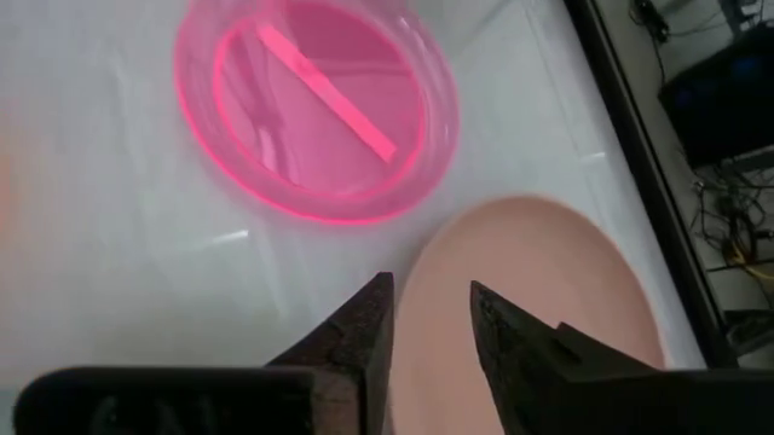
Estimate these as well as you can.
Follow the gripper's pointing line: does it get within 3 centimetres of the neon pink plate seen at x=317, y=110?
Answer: No.
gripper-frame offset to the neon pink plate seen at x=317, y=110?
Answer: Left by 4.9 centimetres / up by 3.7 centimetres / forward by 12.1 centimetres.
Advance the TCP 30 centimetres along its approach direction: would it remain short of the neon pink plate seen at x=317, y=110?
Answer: No.
